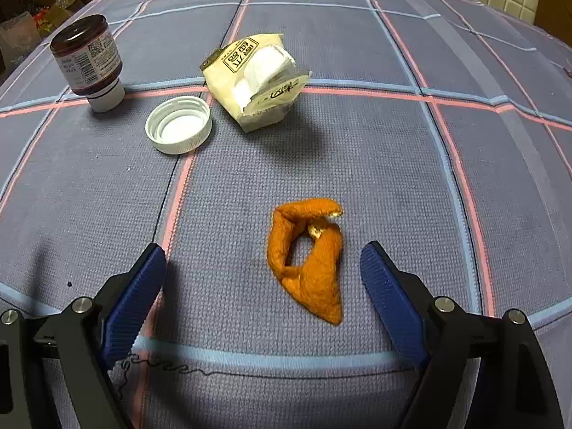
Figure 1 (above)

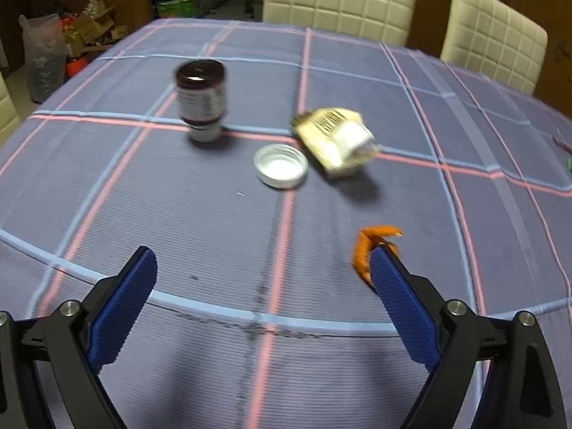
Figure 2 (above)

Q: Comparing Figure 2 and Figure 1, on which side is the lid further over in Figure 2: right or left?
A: Right
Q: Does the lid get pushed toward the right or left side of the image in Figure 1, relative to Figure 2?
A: Left
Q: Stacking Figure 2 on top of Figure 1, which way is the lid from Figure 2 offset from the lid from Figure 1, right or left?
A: Right
